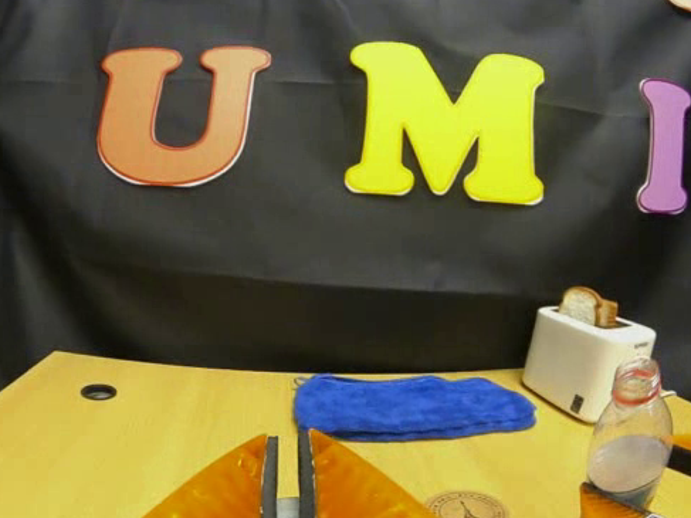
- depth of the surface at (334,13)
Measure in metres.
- 0.688 m.
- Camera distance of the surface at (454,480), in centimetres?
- 44.6 cm.
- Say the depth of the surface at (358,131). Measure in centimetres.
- 70.7 cm.
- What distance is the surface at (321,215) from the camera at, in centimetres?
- 70.7 cm.
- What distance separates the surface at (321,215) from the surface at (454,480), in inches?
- 18.7 in.
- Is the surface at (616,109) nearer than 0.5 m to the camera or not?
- No.
